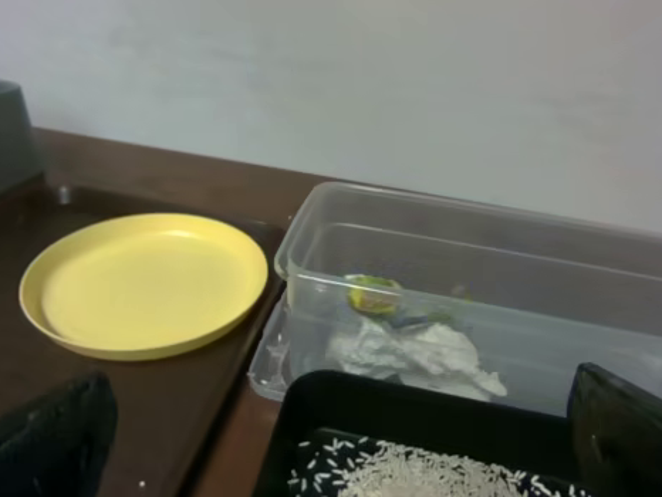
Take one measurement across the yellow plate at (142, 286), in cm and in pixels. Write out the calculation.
True span ≈ 18.1 cm
Opposite edges: (20, 287), (263, 287)
Apparent span = 263 - 20 = 243 px
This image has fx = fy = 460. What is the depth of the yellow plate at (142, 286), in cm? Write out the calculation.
Depth = focal length * true span / apparent span = 460 * 18.1 / 243 = 34.3 cm
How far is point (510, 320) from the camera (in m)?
0.257
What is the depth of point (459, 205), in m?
0.348
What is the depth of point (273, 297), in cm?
37.8
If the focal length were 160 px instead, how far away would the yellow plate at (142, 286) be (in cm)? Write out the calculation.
Depth = focal length * true span / apparent span = 160 * 18.1 / 243 = 11.9 cm
